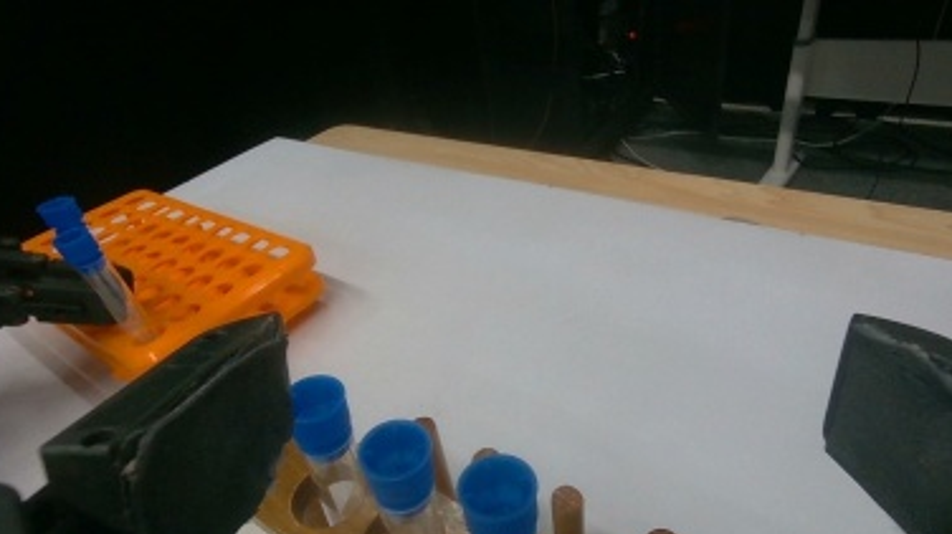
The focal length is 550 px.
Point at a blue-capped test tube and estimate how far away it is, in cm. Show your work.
Position in the image: (500, 484)
Endpoints: (470, 532), (536, 530)
Size in pixels = √((536 - 470)² + (532 - 530)²) = 66 px
Physical size ≈ 1.3 cm
Distance = focal length · physical size / size in pixels = 550 · 1.3 / 66 = 10.8 cm
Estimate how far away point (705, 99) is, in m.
1.635
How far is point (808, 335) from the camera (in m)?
0.300
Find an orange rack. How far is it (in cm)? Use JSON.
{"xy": [219, 272], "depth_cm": 35.0}
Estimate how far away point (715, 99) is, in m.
1.574
